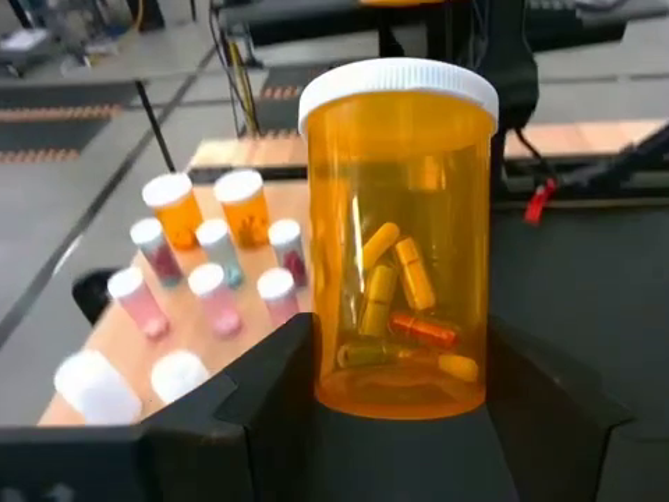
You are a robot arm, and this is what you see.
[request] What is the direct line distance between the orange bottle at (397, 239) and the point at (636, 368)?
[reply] Around 36.8 cm.
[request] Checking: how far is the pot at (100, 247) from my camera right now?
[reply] Not in the image.
